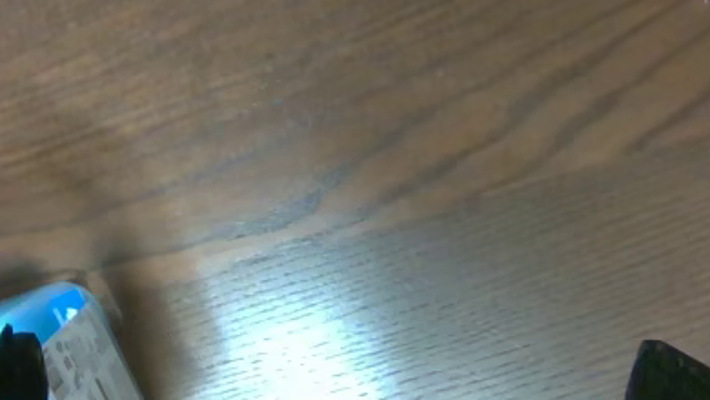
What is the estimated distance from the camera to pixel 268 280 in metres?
0.290

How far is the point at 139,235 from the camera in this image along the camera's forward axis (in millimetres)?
286

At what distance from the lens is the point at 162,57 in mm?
265

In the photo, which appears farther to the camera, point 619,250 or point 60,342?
point 619,250

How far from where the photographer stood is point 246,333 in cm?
29.7

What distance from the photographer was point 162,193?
28.1cm

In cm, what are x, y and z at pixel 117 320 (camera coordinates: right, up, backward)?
(-12.1, -6.1, -29.8)

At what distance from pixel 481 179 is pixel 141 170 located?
0.160 metres

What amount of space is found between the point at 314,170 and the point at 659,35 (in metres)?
0.163

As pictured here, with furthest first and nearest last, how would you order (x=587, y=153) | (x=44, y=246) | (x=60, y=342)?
(x=44, y=246)
(x=587, y=153)
(x=60, y=342)

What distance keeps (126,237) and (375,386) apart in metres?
0.144

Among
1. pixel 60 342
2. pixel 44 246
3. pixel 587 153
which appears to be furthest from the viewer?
pixel 44 246

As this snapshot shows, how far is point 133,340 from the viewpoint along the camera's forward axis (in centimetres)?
30.1

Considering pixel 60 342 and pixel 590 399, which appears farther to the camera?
pixel 590 399

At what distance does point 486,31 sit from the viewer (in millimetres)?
257

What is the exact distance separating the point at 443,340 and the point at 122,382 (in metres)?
0.155

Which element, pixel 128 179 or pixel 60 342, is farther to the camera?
pixel 128 179

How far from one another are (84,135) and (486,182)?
7.50 inches

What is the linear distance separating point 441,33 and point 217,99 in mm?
106

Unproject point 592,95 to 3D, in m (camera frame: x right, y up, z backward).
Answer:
(0.105, 0.047, -0.263)

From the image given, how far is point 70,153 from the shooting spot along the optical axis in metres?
0.278

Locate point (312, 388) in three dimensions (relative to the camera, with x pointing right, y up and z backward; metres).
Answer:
(-0.022, -0.095, -0.303)

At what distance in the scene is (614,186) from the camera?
0.893ft
